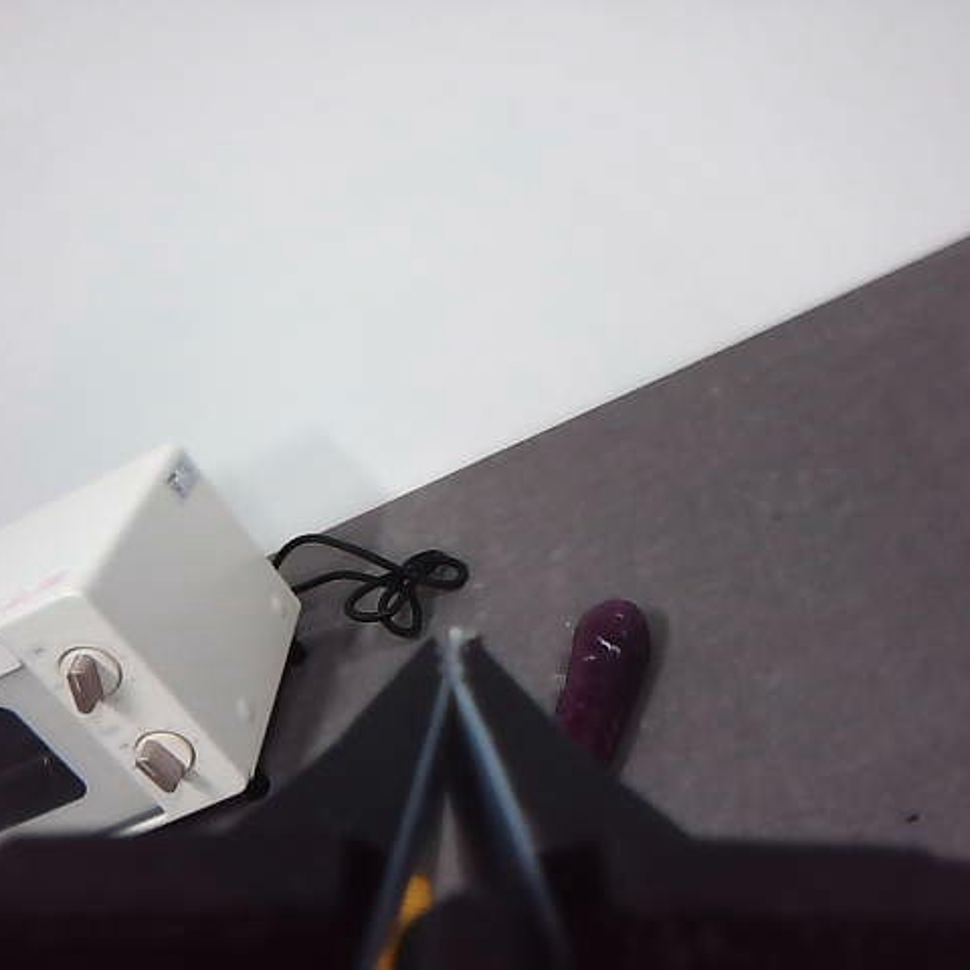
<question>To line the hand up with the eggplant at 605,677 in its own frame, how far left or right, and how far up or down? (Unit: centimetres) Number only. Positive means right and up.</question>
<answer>8.2, -21.1</answer>
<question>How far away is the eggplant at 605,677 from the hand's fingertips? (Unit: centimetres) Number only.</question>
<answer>38.8</answer>
